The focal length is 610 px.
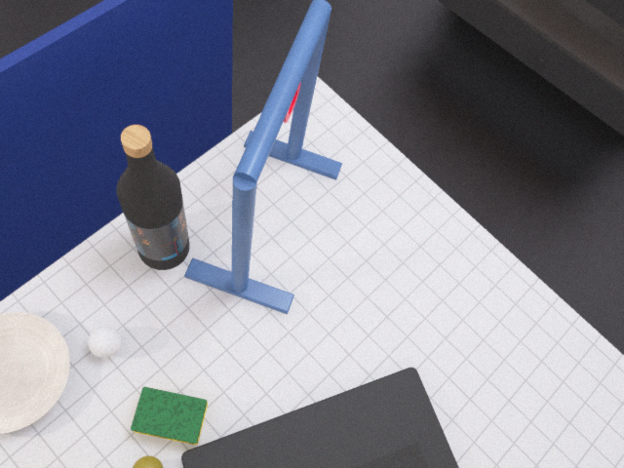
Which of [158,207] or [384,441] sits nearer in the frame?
[158,207]

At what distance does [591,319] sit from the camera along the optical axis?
63.59 inches

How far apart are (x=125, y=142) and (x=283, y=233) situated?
1.170 ft

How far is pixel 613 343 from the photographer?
1.595 metres

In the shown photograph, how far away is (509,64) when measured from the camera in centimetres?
193.2

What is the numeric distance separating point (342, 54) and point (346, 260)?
43.51 inches

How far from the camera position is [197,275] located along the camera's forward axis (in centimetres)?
88.2

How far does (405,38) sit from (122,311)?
1404 mm

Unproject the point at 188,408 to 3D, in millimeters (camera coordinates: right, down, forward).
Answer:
(-161, 227, 792)

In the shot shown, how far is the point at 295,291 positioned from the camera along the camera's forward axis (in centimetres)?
90.4

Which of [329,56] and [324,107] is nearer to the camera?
[324,107]

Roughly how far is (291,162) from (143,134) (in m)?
0.375

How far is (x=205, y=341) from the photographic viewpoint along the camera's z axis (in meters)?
0.858

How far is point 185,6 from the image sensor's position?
41.26 inches

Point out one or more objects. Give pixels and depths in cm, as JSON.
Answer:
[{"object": "sponge", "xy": [170, 415], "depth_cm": 78.6}, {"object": "bottle", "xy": [152, 203], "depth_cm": 71.0}]

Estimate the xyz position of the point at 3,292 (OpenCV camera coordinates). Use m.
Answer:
(-0.657, 0.126, 1.296)

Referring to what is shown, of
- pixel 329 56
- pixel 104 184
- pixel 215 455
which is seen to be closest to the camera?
pixel 215 455

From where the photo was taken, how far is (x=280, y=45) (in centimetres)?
184.9
